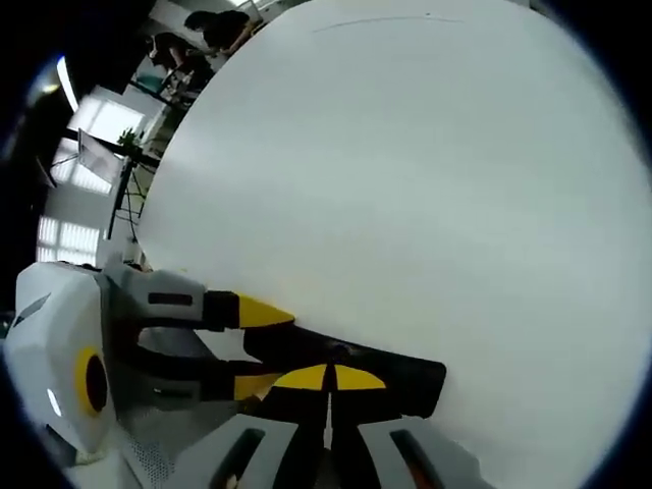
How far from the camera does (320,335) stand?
0.455ft

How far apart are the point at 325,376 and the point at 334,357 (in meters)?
0.041

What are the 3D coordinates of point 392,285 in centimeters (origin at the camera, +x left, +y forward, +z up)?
(-4.1, 13.1, -1.6)

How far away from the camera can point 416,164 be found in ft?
0.437

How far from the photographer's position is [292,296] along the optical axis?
0.164 m

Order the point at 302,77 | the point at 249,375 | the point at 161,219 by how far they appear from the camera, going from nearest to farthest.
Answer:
1. the point at 249,375
2. the point at 302,77
3. the point at 161,219

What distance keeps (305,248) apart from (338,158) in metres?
0.079

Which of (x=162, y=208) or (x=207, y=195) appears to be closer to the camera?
(x=207, y=195)

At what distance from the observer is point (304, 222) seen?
16.9 centimetres

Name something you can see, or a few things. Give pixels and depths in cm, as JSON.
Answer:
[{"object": "tabletop", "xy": [408, 204], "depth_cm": 13.3}]

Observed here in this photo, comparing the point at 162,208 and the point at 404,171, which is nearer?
the point at 404,171

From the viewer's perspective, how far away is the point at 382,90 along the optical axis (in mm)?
153

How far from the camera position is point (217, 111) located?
1.022ft

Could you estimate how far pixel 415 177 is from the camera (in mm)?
133

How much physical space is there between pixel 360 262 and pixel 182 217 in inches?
11.66

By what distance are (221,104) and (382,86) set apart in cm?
34.6

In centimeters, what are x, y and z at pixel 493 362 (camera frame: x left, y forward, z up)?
(-10.3, 9.3, -6.3)

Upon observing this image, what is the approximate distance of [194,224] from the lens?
0.257 metres
